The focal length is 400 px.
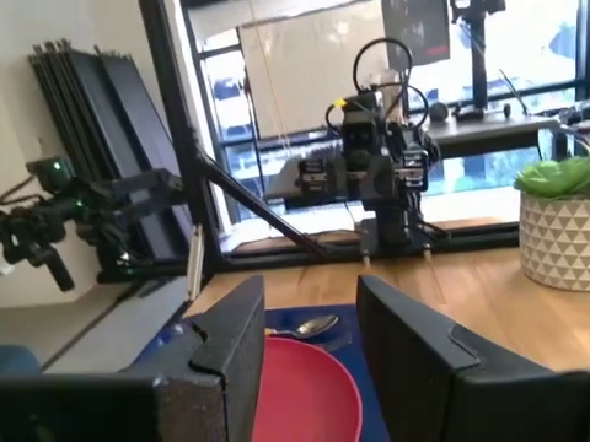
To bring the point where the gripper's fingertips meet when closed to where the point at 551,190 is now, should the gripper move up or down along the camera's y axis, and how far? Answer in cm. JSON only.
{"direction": "up", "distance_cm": 5.8}

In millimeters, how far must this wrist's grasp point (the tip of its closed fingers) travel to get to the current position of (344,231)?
796

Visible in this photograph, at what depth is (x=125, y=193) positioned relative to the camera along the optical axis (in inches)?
35.51

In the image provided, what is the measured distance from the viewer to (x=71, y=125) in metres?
2.943

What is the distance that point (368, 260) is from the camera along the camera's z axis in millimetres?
743

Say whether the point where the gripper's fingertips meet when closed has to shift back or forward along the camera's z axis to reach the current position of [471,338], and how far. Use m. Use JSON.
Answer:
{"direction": "back", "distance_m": 0.038}

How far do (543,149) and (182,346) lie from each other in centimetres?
122.2

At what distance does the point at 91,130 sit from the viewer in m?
2.949

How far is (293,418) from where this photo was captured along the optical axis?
40.4cm

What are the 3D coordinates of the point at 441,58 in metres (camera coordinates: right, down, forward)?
(0.400, -0.445, 1.105)

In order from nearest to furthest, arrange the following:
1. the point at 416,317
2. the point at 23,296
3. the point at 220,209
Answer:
the point at 416,317 < the point at 220,209 < the point at 23,296

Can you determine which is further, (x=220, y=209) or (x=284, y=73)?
(x=284, y=73)

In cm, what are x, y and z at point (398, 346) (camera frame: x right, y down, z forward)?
(2.0, 2.5, 7.9)

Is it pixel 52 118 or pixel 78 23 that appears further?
pixel 78 23

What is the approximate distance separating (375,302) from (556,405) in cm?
4.9

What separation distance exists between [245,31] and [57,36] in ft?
4.851

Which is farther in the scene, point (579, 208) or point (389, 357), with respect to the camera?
point (579, 208)

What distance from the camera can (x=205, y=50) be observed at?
3.316 m

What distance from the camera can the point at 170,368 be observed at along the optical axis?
0.058m

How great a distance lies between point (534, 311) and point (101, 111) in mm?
3205

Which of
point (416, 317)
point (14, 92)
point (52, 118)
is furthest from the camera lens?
point (52, 118)

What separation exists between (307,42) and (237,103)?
0.774 metres

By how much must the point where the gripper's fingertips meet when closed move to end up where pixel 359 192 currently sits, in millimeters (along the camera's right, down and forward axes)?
(87, -61, 472)

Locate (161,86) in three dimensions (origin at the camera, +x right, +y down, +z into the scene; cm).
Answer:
(-25.3, -25.5, 74.3)

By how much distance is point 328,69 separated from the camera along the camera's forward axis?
307.2 cm

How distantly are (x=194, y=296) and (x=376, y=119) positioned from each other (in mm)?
458

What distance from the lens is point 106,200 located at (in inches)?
33.25
